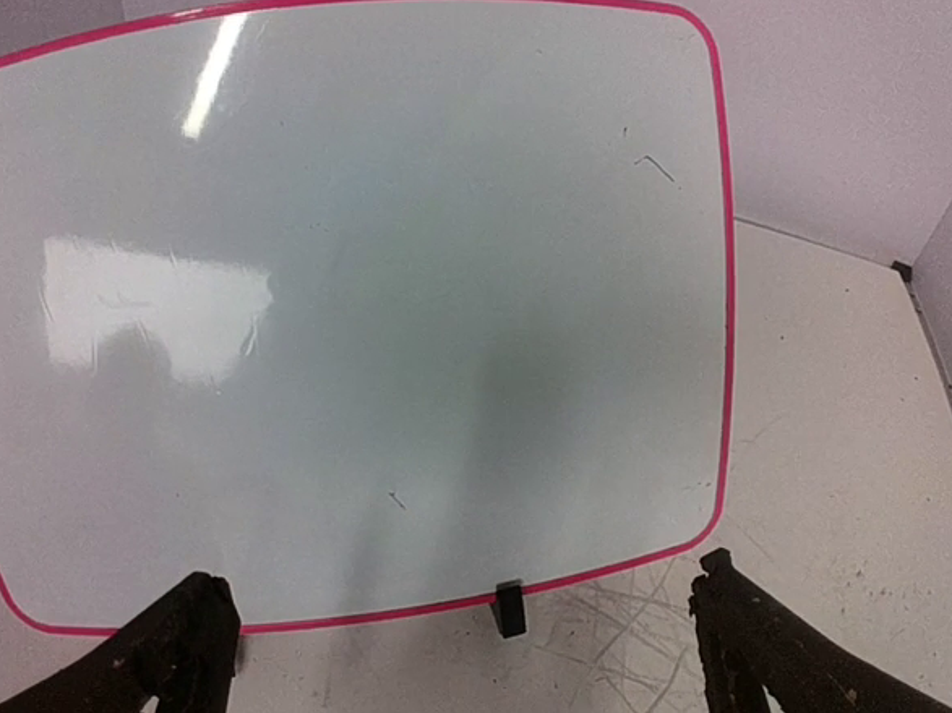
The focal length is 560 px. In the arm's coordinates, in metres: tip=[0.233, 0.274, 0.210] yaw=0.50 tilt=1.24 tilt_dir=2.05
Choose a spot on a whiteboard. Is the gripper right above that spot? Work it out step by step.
Whiteboard: at (343, 286)
Spot straight below the gripper: (450, 712)
Gap right in the image ~ -0.048 m
Gap up in the image ~ 0.142 m
Image right, in the arm's axes = (cos(yaw), sin(yaw)) = (cos(0.50), sin(0.50)) = (0.878, 0.479)
Image up, in the arm's axes = (-sin(yaw), cos(yaw)) = (-0.479, 0.878)
Move = gap right * image right + gap up * image up = -0.048 * (0.878, 0.479) + 0.142 * (-0.479, 0.878) = (-0.110, 0.102) m
Goal = tip + move = (0.233, 0.274) + (-0.110, 0.102) = (0.123, 0.376) m
Length of the move = sqrt((-0.110)**2 + 0.102**2) = 0.150 m
Lined up (within 0.02 m)? 0.150 >= 0.02, so no
